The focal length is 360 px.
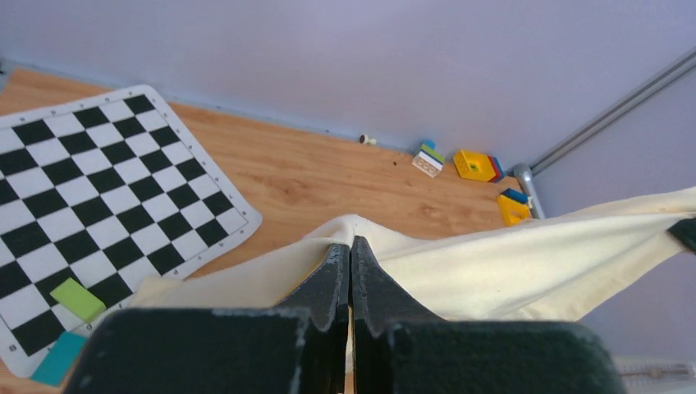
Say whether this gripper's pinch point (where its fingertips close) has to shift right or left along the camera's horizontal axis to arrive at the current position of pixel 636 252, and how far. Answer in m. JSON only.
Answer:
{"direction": "right", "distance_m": 0.219}

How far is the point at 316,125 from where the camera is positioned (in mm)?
755

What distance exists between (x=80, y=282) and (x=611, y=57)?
0.991m

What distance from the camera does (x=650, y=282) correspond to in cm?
75.4

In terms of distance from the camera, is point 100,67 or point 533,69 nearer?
point 100,67

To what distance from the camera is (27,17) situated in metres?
0.499

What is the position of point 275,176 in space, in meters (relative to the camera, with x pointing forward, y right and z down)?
(0.646, -0.144, -0.044)

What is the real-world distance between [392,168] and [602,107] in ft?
1.772

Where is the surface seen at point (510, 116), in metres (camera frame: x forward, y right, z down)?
(0.828, 0.365, -0.197)

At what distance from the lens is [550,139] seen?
36.61 inches

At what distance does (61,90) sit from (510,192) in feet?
3.129

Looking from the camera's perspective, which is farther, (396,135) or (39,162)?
(396,135)

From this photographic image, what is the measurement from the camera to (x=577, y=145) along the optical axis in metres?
0.924

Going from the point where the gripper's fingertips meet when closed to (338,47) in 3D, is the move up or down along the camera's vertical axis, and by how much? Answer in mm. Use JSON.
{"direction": "up", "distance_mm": 281}

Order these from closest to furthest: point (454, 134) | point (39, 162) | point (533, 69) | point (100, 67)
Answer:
point (39, 162) < point (100, 67) < point (533, 69) < point (454, 134)

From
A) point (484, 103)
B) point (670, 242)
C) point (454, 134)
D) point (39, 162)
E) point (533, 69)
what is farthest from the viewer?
point (454, 134)

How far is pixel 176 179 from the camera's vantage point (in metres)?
0.556

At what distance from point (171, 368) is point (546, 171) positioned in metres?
1.126

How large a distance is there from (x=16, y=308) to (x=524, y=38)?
0.849 m

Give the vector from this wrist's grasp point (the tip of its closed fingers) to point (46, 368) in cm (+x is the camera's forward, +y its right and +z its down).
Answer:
(21.4, -31.7, 15.7)

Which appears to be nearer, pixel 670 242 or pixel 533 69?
pixel 670 242

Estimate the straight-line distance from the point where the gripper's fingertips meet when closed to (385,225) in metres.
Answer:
0.560

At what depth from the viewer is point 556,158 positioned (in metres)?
0.971

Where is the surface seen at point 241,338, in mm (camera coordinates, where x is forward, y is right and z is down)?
(33, -11, 13)

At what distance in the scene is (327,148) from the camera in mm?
742

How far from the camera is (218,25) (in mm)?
544

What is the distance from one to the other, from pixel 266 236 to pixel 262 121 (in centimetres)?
24.9
